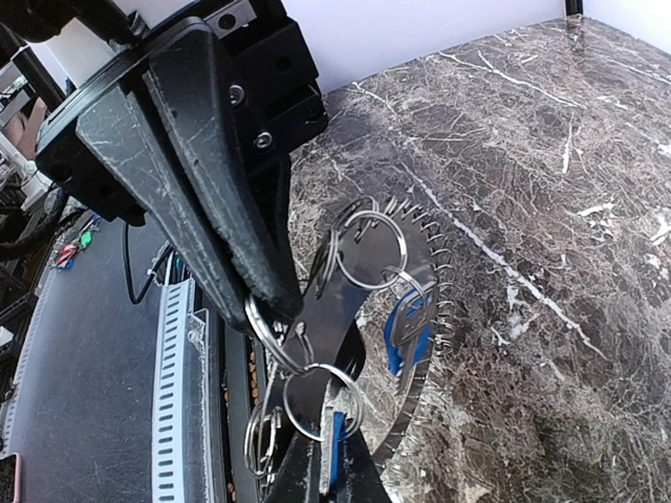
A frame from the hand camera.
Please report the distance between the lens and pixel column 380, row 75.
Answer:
I'd estimate 54 cm.
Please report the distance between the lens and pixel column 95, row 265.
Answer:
I'd estimate 51 cm.
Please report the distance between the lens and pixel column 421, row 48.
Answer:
I'd estimate 58 cm.
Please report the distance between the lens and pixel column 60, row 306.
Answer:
I'd estimate 48 cm.
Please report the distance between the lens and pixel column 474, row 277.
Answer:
I'd estimate 27 cm.
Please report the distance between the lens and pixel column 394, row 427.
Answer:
I'd estimate 21 cm.
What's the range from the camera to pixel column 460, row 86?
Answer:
Close to 44 cm.
